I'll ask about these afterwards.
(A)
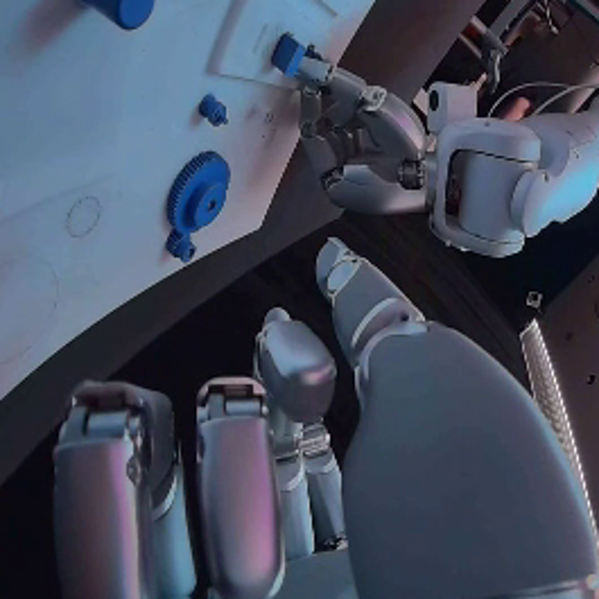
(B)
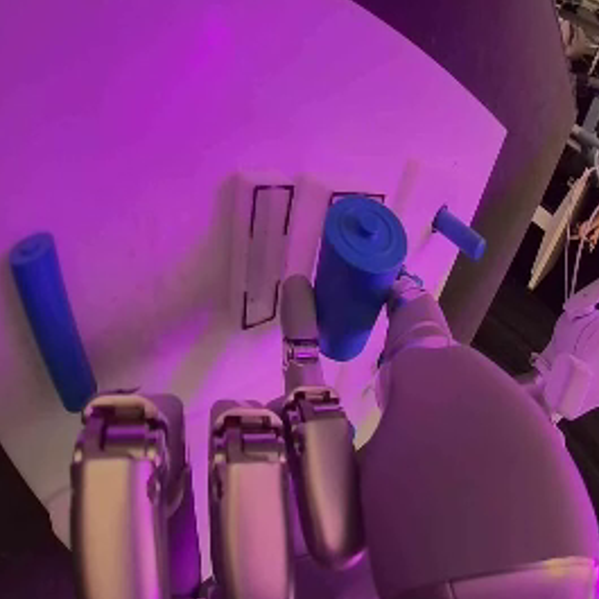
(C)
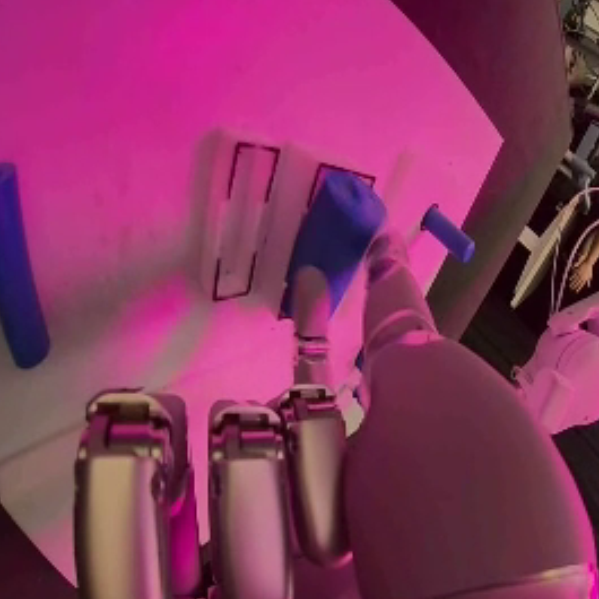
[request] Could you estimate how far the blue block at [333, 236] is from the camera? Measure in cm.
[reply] roughly 12.8 cm
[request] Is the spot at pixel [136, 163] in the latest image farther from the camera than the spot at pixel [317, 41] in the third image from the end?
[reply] no
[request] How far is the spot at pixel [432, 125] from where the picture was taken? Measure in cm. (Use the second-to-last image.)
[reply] roughly 18.2 cm
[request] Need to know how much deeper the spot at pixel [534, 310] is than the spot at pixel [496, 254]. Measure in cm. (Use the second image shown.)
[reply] roughly 128.5 cm
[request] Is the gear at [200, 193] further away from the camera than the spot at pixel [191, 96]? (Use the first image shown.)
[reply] yes
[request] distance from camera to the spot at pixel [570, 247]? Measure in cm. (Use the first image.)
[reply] roughly 184.0 cm
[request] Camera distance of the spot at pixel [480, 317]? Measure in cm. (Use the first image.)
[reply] roughly 183.8 cm
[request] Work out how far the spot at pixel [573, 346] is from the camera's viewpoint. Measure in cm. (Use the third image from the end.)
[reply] roughly 160.0 cm
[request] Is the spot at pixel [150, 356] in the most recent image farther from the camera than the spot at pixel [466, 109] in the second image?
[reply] no
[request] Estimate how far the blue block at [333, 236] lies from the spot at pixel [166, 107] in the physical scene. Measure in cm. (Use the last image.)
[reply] roughly 7.5 cm
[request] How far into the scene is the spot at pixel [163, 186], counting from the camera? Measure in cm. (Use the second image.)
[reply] roughly 10.6 cm
